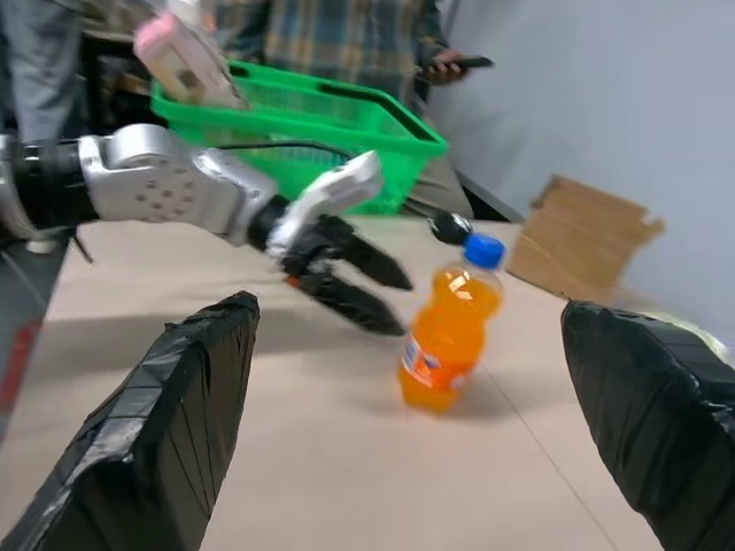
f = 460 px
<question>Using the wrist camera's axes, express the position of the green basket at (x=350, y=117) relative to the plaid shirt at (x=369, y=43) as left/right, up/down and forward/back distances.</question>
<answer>0.035 m left; 0.187 m down; 0.090 m back</answer>
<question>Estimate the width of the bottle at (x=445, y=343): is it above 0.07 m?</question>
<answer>no</answer>
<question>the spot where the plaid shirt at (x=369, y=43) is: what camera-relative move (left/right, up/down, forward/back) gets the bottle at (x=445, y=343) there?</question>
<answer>0.051 m left; 0.534 m up; 0.593 m forward</answer>
